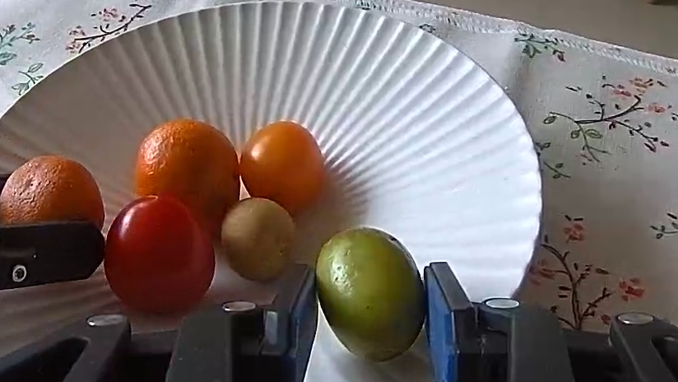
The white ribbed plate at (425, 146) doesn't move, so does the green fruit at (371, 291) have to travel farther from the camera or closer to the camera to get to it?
farther
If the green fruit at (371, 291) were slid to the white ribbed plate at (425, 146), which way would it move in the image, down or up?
up
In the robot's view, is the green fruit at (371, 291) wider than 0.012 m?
Yes.
